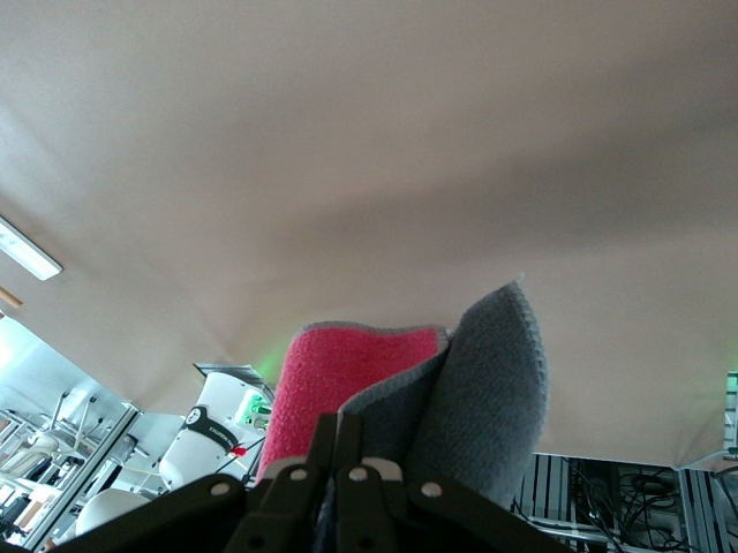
Which is closer to the camera if you compare the spot at pixel (355, 172) and the spot at pixel (168, 487)?
Answer: spot at pixel (355, 172)
How far is it from the spot at pixel (565, 228) over to the spot at pixel (123, 303) in mm? Number only.
Answer: 888
Let me know the depth of the spot at pixel (506, 128). In mm, please. Number only.
Answer: 421
